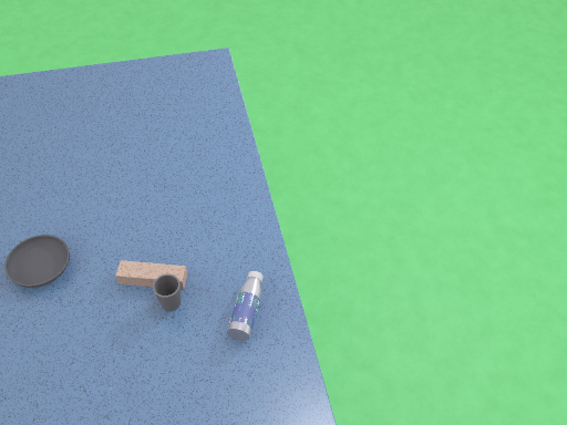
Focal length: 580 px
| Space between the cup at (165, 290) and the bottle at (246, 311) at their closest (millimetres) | 106 |
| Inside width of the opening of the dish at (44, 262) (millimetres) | 119 |
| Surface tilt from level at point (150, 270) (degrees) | 0 |
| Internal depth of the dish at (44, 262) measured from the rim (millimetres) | 19 |
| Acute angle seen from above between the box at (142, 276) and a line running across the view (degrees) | 5 |
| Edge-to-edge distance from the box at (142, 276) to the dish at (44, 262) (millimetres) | 107 |
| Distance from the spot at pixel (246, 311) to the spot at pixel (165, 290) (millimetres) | 173 |
